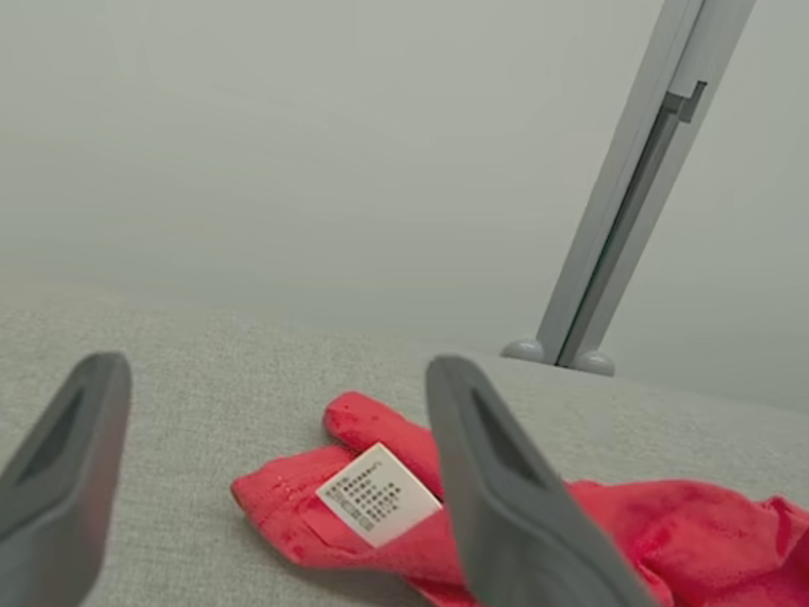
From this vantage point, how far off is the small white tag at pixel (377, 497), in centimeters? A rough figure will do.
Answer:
The depth is 25 centimeters.
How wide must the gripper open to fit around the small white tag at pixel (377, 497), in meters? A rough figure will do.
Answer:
0.03 meters, roughly.
